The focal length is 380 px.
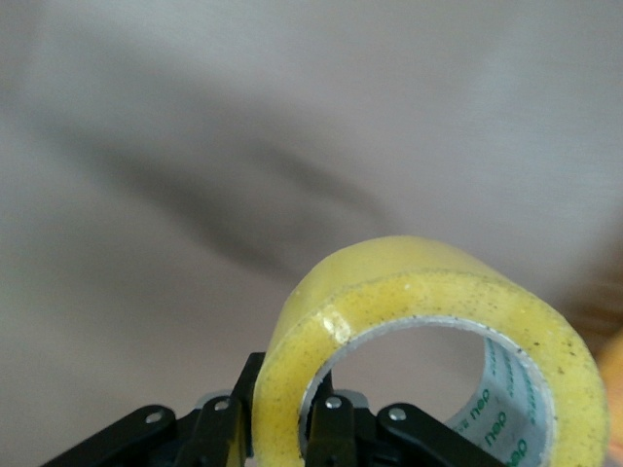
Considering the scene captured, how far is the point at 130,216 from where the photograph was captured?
14.44 inches

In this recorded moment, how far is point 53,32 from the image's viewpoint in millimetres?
334

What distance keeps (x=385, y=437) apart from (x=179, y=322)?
325 mm

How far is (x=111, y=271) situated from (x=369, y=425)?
35.5cm

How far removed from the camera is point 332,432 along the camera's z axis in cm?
9.8

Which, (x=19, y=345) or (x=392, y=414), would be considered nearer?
(x=392, y=414)

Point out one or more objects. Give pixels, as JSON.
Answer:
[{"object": "tape", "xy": [428, 331]}]

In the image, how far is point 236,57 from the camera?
317 millimetres

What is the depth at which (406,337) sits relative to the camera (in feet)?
1.156

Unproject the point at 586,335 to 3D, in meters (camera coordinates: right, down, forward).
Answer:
(0.236, 0.087, 0.322)

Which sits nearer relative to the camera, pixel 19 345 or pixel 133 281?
pixel 133 281

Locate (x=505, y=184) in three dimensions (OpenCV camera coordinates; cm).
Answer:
(15.7, -4.2, 30.8)

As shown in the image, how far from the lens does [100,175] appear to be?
1.192 feet

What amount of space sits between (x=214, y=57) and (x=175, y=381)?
1.082 ft

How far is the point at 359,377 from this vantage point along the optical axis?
37.1 cm

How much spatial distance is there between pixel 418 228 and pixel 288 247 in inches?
4.64

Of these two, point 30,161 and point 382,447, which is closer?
point 382,447

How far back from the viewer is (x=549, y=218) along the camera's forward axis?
308 mm
